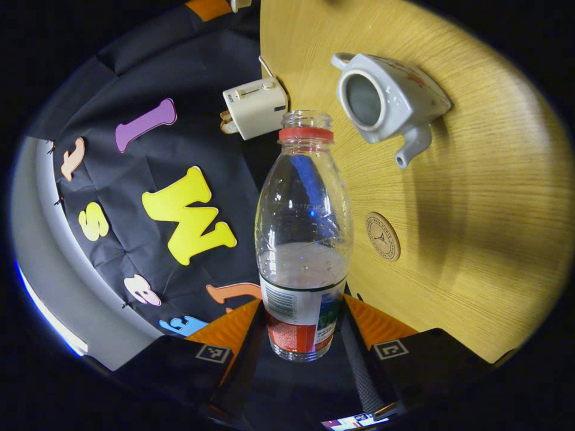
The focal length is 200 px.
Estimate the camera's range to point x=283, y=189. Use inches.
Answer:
Along the camera's viewing axis, point x=283, y=189 is 3.8 inches out.
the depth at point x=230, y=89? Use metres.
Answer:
Point x=230, y=89 appears at a camera distance of 0.366 metres.
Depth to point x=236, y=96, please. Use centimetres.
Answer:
The depth of point x=236, y=96 is 35.3 centimetres.
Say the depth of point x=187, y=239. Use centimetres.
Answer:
The camera is separated from point x=187, y=239 by 63.6 centimetres.
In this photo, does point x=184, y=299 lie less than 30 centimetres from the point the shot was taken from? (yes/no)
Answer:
No.
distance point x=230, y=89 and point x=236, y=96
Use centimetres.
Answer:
Taking depth into account, point x=230, y=89 and point x=236, y=96 are 5.2 centimetres apart.
